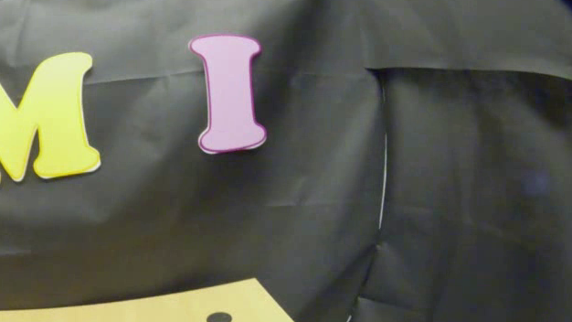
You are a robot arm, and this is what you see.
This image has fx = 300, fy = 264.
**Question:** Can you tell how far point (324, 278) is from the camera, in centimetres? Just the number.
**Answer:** 76.4

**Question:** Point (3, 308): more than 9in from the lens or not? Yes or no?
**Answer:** Yes.

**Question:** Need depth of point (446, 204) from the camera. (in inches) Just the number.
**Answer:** 27.7

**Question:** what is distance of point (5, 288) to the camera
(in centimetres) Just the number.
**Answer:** 38.1

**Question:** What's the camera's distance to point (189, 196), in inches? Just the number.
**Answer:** 23.8

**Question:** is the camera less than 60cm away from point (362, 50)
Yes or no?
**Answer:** No.

